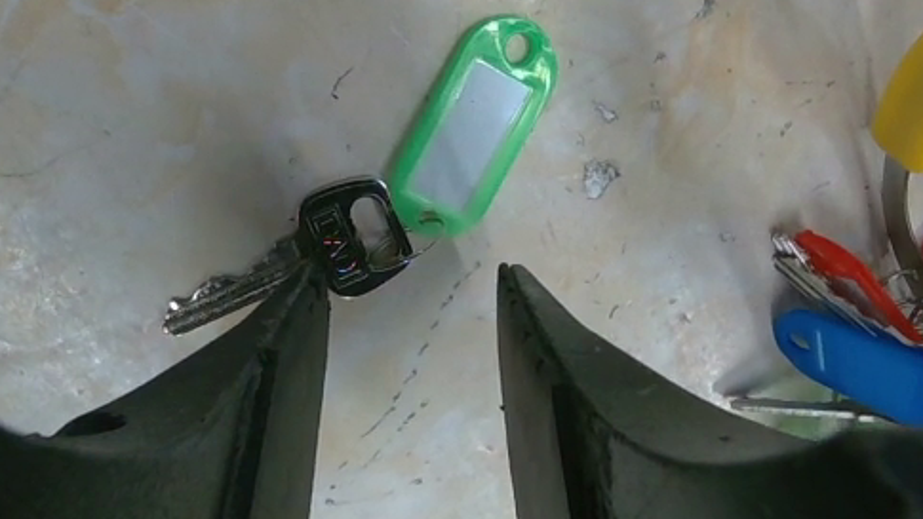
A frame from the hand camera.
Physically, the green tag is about 49mm in length.
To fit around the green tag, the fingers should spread 23mm.
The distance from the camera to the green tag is 154mm.
